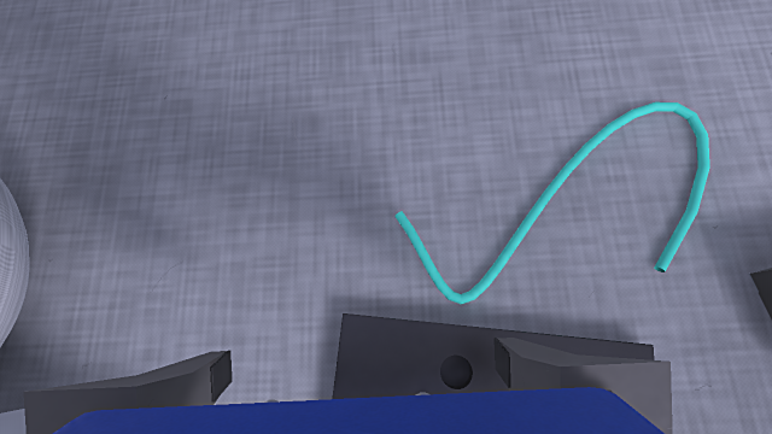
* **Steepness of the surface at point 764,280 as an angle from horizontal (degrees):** 90°
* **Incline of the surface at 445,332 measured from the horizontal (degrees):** 0°
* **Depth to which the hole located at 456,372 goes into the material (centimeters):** 1.0 centimetres
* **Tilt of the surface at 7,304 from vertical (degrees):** 28°
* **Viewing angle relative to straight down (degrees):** 16°
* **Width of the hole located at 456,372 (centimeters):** 1.5 centimetres
